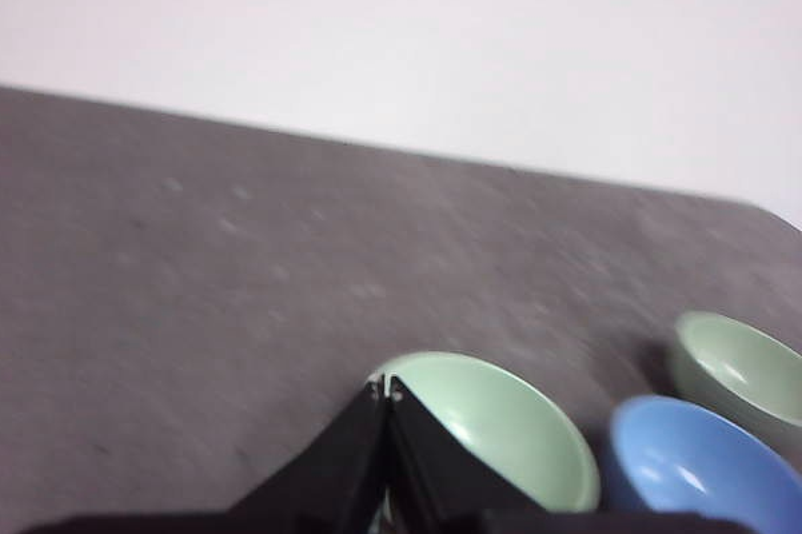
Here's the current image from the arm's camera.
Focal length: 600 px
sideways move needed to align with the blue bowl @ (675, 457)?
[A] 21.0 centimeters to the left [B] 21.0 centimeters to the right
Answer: [B] 21.0 centimeters to the right
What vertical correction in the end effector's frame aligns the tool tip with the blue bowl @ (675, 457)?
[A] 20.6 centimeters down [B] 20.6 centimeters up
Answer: [A] 20.6 centimeters down
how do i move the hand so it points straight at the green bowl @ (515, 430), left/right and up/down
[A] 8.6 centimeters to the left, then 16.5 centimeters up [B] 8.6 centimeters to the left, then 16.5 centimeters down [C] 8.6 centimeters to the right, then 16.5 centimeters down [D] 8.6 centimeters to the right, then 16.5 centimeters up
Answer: [C] 8.6 centimeters to the right, then 16.5 centimeters down
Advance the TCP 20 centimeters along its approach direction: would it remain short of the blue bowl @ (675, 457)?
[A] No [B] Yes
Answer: [B] Yes
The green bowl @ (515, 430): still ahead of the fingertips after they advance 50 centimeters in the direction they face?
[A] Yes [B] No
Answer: [B] No
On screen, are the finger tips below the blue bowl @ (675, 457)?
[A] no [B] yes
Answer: [A] no
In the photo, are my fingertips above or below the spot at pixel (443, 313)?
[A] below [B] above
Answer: [A] below
